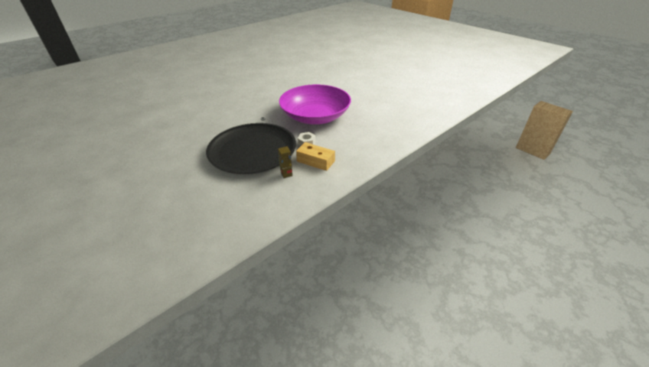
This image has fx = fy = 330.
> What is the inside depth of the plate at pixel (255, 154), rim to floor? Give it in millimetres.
12
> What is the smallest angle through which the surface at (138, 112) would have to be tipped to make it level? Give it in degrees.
0
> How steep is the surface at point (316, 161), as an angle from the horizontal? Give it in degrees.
89
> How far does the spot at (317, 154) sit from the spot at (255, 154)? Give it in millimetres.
129
